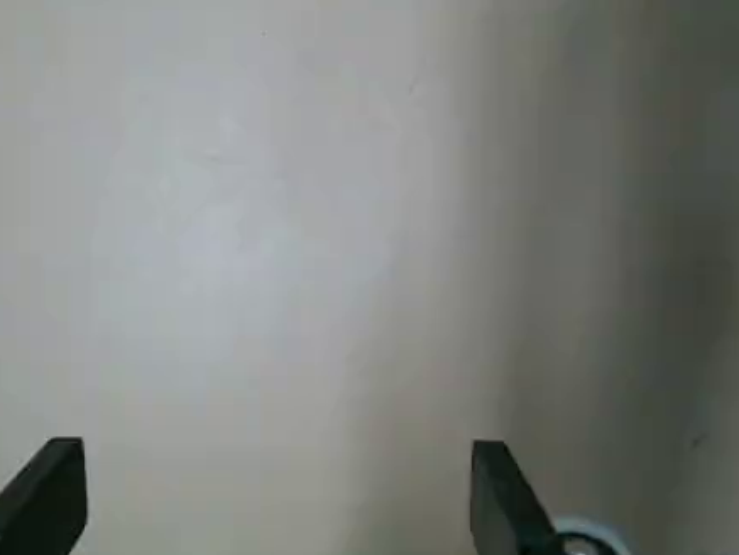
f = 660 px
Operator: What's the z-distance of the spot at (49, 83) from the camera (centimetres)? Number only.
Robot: 51.1
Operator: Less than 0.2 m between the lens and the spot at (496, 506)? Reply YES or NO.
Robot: YES
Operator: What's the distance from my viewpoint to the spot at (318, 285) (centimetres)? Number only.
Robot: 56.8
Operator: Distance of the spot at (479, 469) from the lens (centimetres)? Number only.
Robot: 13.7
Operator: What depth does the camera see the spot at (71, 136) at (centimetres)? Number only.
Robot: 52.5
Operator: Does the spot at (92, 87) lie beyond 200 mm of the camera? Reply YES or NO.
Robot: YES
